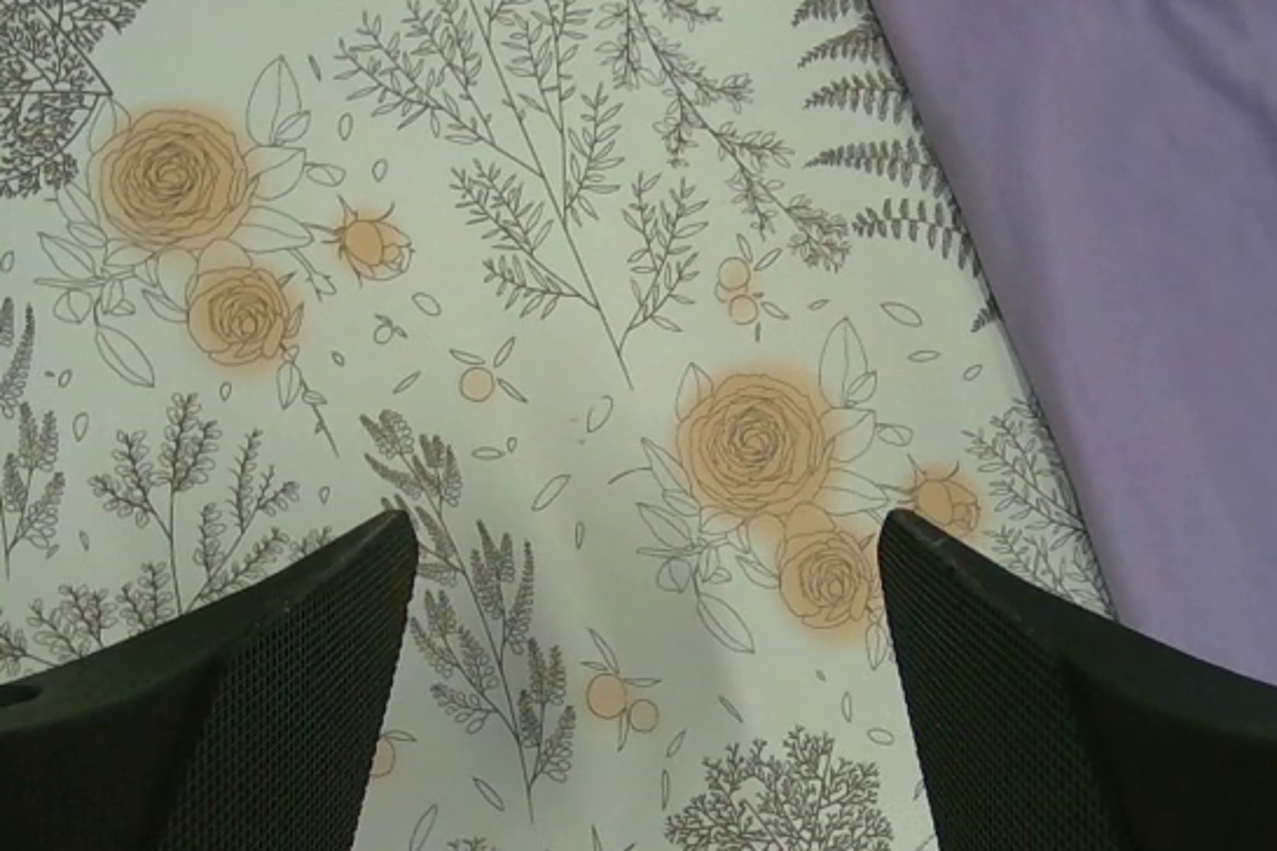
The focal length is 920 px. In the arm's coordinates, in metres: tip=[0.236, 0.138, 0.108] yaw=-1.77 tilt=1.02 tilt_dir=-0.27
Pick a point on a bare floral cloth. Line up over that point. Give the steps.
Bare floral cloth: at (354, 181)
Where the gripper would land: (605, 539)
Gap right in the picture ~ -0.069 m
Gap up in the picture ~ 0.096 m
Picture right, in the arm's axes = (cos(yaw), sin(yaw)) = (cos(-1.77), sin(-1.77)) = (-0.198, -0.980)
Picture up, in the arm's axes = (-sin(yaw), cos(yaw)) = (0.980, -0.198)
Move = gap right * picture right + gap up * picture up = -0.069 * (-0.198, -0.980) + 0.096 * (0.980, -0.198) = (0.108, 0.049) m
Target = tip + move = (0.236, 0.138) + (0.108, 0.049) = (0.344, 0.187) m
Length of the move = sqrt(0.108**2 + 0.049**2) = 0.119 m
Lined up before the move (within 0.02 m)? 0.119 >= 0.02, so no
